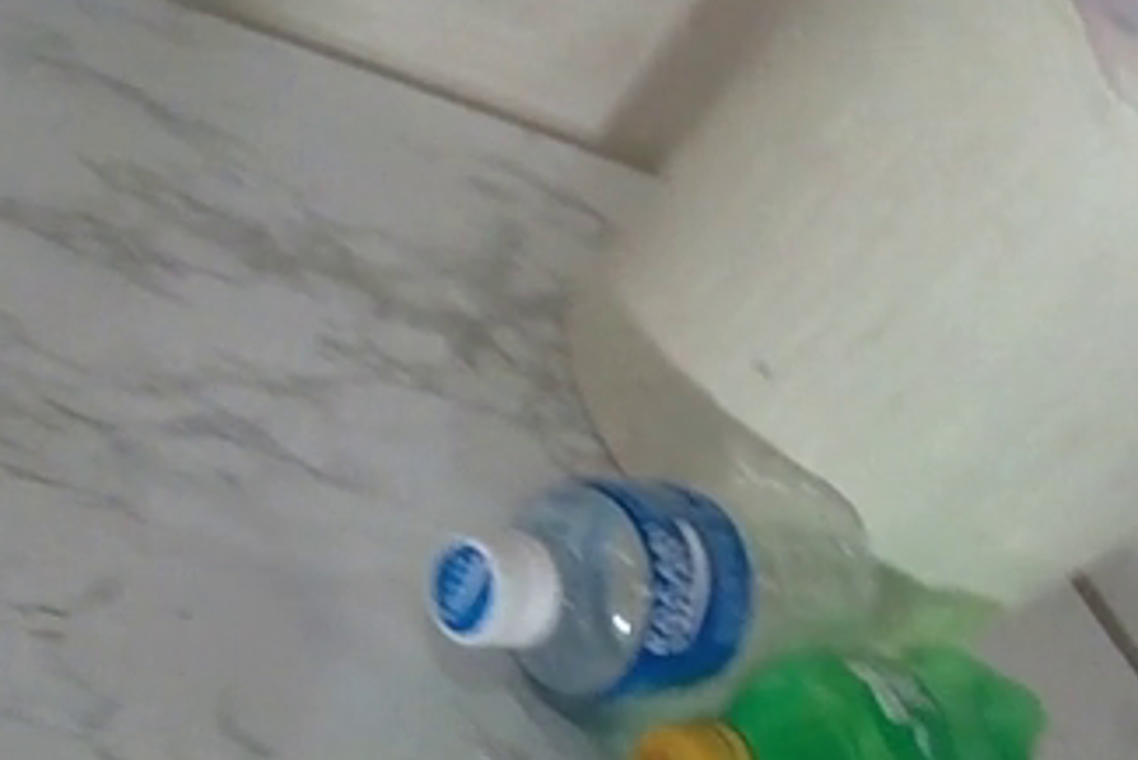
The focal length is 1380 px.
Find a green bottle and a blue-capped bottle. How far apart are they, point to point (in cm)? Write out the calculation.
Green bottle: at (849, 754), depth: about 38.0 cm
Blue-capped bottle: at (625, 586), depth: about 37.8 cm
Difference in the image plane: about 7.9 cm
Depth difference = 38.0 - 37.8 = 0.2 cm
Straight-line distance = sqrt(difference in the image plane^2 + depth difference^2) = sqrt(7.9^2 + 0.2^2) = 7.9 cm
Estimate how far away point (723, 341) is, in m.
0.488
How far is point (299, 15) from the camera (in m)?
0.619
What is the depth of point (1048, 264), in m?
0.424
